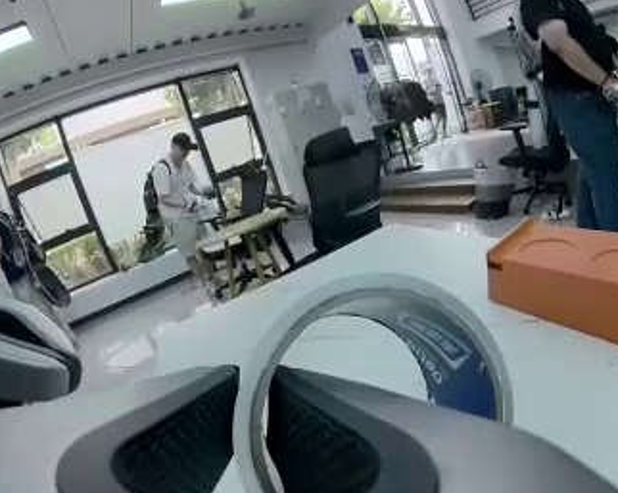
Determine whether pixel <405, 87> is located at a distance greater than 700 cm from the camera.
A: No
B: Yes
A
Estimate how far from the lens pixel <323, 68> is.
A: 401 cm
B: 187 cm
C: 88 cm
A
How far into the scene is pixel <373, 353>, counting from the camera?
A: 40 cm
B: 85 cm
A
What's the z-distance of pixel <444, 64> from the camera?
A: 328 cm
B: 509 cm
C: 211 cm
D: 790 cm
B
